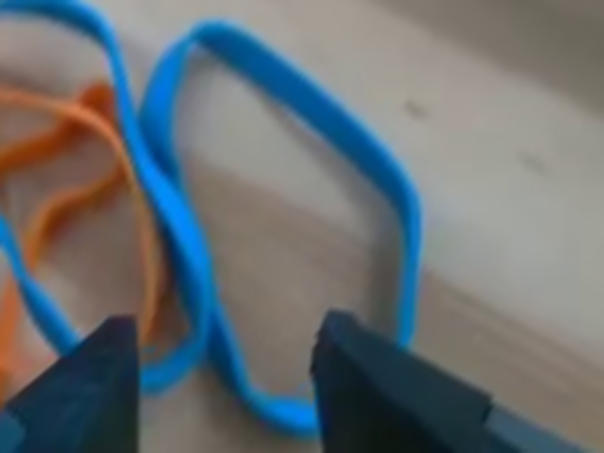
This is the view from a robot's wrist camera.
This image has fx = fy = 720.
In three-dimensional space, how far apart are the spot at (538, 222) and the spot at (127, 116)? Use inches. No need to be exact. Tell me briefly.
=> About 3 inches.
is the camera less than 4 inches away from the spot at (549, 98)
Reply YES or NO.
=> NO
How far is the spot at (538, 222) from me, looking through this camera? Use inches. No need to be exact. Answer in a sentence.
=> The spot at (538, 222) sits about 5 inches away.
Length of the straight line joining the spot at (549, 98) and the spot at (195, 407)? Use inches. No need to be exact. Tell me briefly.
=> 3 inches
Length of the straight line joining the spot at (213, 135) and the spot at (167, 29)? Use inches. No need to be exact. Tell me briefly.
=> Roughly 1 inch.
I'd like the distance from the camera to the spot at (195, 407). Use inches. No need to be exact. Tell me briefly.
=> 5 inches.
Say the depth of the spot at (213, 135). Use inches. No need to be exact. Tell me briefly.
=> Roughly 5 inches from the viewpoint.
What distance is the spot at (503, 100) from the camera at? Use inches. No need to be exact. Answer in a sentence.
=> The spot at (503, 100) sits about 5 inches away.
